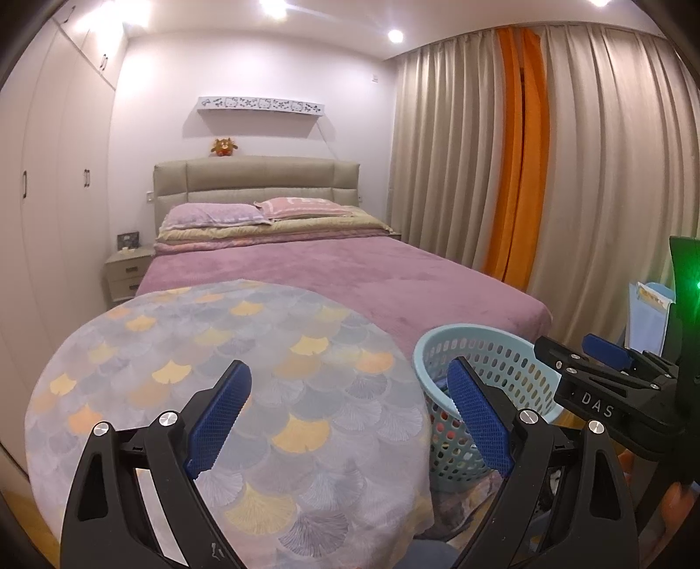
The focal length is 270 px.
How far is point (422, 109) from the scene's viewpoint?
2.102 meters

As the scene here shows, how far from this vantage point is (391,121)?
2553 mm

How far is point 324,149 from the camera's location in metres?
2.368

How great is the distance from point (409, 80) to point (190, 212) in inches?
96.85

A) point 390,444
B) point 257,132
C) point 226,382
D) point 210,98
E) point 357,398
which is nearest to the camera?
point 226,382

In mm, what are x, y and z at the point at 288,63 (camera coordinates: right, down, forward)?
(-583, -2122, 1806)

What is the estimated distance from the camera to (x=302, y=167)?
2178 mm

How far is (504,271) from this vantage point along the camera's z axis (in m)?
1.759

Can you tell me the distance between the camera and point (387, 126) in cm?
256.3

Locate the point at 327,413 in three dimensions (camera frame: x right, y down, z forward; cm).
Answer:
(-2.4, 12.9, 25.9)

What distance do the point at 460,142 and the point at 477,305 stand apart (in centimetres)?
162.3

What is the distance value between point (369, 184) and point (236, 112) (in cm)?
155.3

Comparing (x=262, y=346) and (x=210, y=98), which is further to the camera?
(x=210, y=98)

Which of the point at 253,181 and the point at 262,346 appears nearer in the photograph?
the point at 262,346

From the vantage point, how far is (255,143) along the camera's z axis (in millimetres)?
2025

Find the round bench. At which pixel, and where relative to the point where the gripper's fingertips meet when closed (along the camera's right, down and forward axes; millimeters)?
(228,350), offset (-166, 47, 203)

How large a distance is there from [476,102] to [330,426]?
2.407 m

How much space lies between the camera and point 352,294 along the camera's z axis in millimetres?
993
